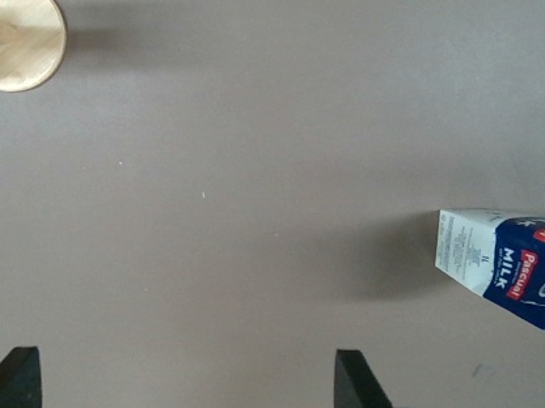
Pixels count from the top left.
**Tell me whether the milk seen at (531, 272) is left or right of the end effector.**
right

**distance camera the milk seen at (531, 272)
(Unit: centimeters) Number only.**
43.9

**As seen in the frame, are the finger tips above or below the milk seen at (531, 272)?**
below

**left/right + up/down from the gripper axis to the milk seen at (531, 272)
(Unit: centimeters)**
28.2 to the right; 3.5 down

